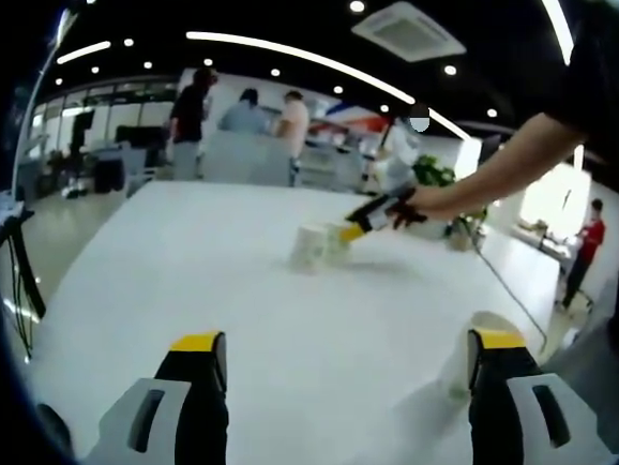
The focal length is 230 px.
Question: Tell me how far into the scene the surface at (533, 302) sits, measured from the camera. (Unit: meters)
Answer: 0.384 meters.

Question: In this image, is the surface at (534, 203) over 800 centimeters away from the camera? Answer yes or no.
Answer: No.

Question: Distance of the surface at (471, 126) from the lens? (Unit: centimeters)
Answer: 383.6 centimeters.

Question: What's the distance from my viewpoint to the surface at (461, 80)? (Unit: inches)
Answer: 100.8 inches.

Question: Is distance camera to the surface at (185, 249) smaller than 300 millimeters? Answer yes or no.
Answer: No.

